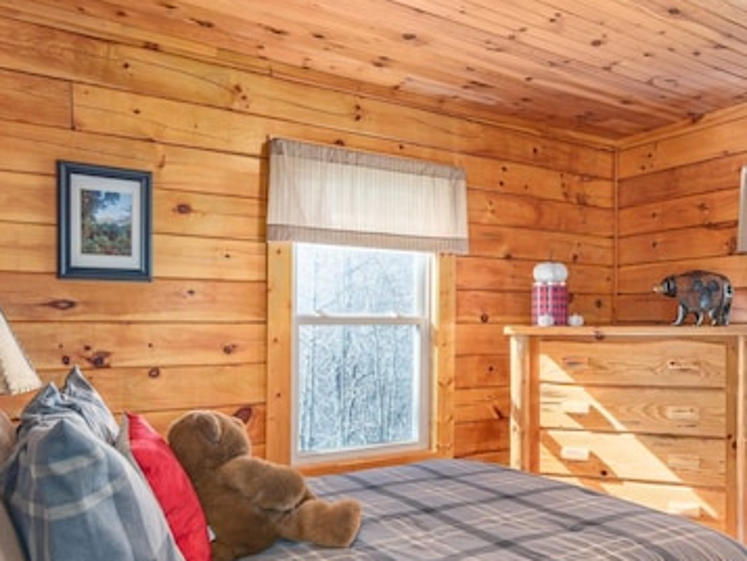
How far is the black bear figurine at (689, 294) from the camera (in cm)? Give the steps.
Edges: (654, 290), (733, 290)
Real span ≈ 37.7 cm
Apparent span = 733 - 654 = 79 px
Focal length ≈ 710 px
Depth = focal length × real span / apparent span = 710 × 37.7 / 79 = 338.8 cm
